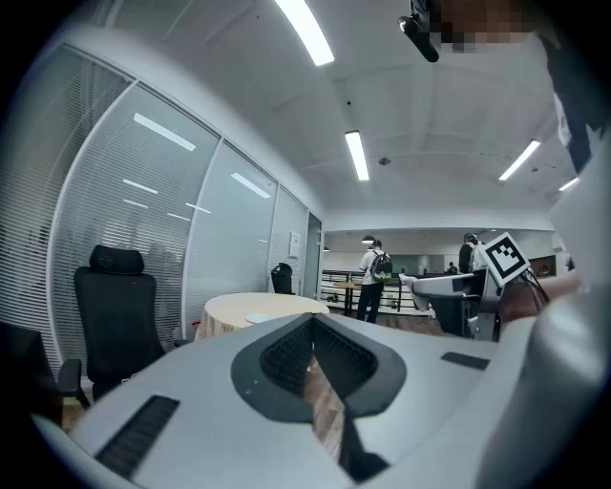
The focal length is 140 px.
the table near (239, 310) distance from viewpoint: 2.9 ft
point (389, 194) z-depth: 11.1 ft
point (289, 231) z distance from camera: 8.2 ft
